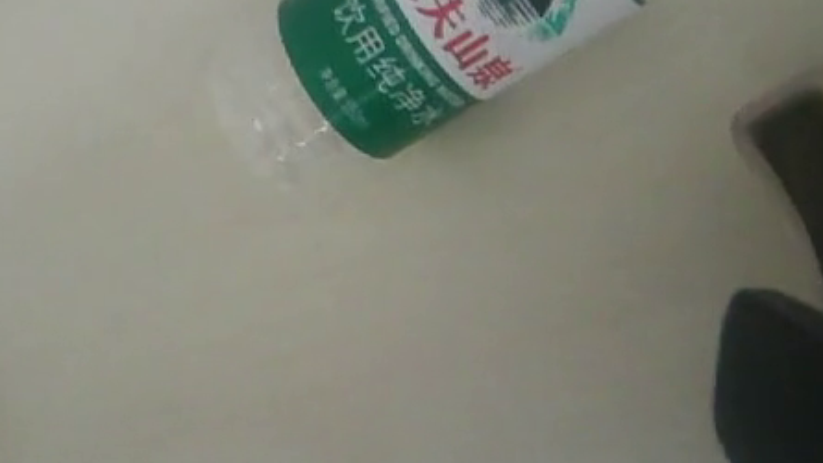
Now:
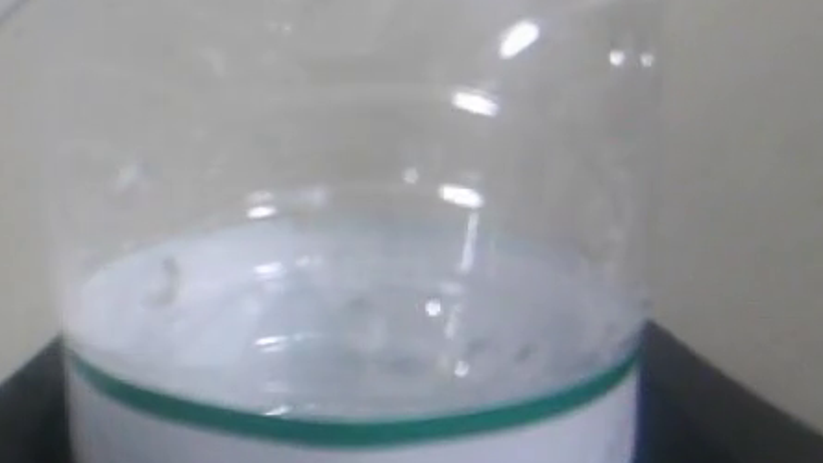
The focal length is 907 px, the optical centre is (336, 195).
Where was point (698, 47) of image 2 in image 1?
out of view
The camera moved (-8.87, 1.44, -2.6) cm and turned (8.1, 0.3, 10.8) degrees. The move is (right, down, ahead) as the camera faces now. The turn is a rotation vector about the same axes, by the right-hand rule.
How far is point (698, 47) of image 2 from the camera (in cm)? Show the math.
Same point in image 1: out of view, so can't triangulate
Depth ≈ 32.5 cm
